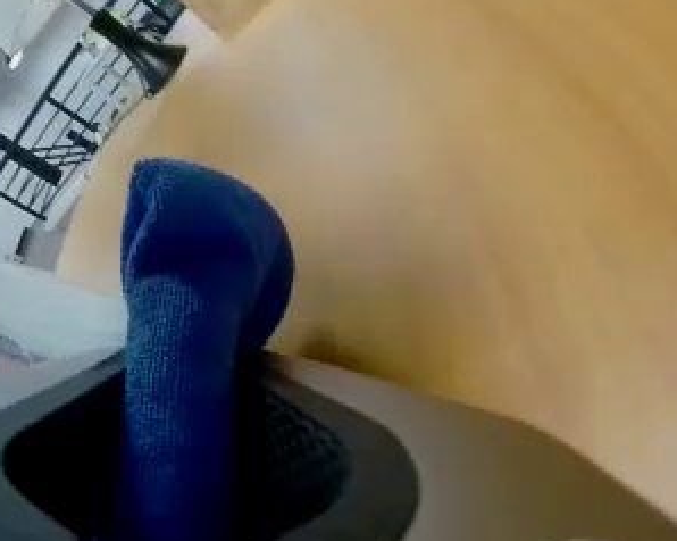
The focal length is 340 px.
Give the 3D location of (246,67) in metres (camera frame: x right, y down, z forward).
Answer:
(-0.066, -0.169, 0.250)

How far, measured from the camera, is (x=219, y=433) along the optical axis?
0.265 feet

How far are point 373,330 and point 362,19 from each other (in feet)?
0.594

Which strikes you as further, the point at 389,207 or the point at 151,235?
the point at 389,207

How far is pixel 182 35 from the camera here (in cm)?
42.5

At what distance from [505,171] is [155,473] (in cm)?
13.3

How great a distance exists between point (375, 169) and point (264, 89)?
0.129 metres

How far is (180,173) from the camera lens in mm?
84

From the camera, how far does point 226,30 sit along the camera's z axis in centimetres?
31.3

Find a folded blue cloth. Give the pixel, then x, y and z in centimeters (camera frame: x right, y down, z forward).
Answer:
(198,294), at (-3.3, 0.7, 8.1)

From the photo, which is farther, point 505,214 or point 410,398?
point 505,214

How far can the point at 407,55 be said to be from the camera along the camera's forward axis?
6.24 inches

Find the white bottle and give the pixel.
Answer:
(23, 308)

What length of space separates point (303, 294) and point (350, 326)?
2.6cm

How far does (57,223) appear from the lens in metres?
2.721

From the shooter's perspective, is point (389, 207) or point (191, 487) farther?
point (389, 207)

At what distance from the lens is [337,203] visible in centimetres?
15.3

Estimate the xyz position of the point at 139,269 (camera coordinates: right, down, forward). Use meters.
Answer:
(-0.051, 0.002, 0.081)

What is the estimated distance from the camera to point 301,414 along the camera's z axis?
0.255 ft
